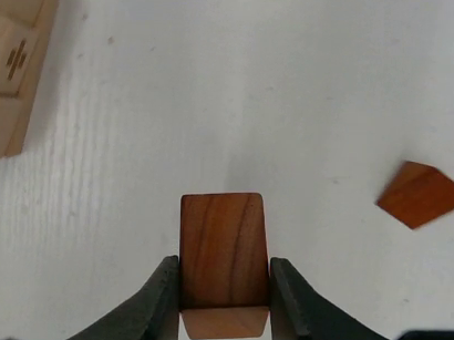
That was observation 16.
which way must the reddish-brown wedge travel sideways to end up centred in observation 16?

left

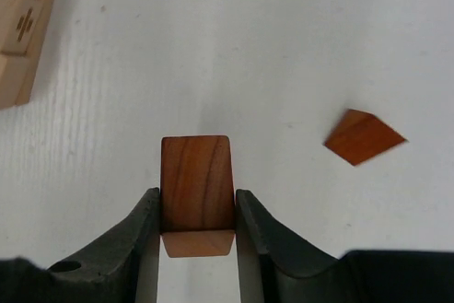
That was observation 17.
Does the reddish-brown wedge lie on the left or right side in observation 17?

right

